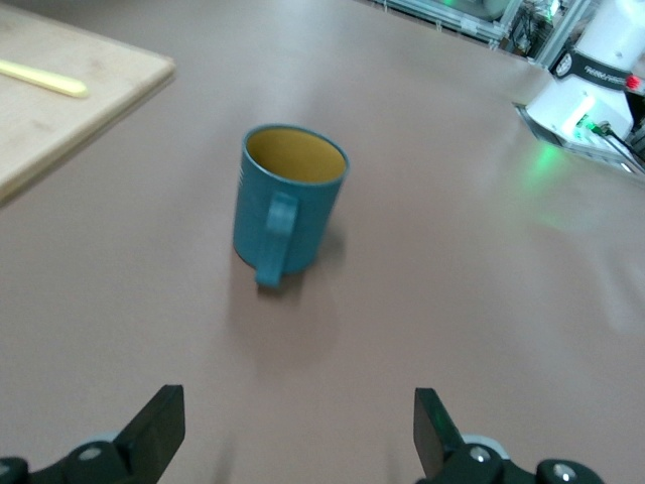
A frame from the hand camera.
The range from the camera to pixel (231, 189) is 38.5 cm.
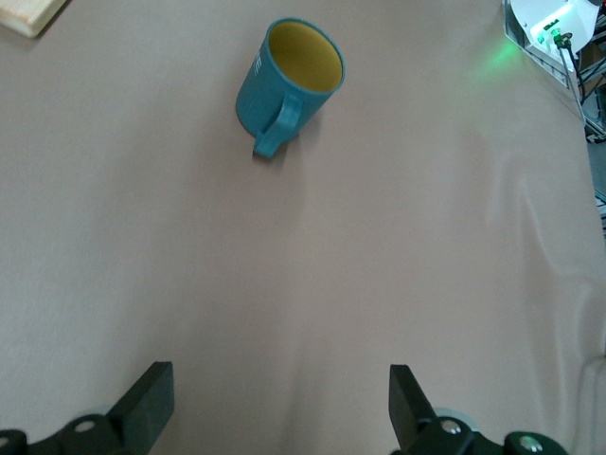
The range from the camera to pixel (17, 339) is 24.4 cm.
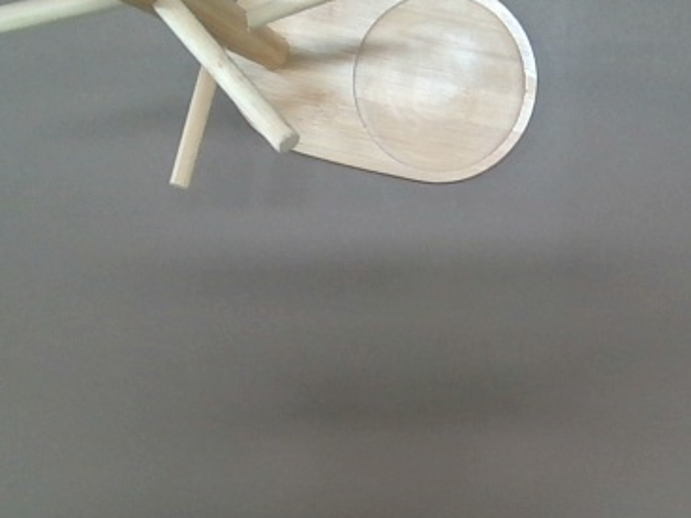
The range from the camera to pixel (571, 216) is 52.1 cm.
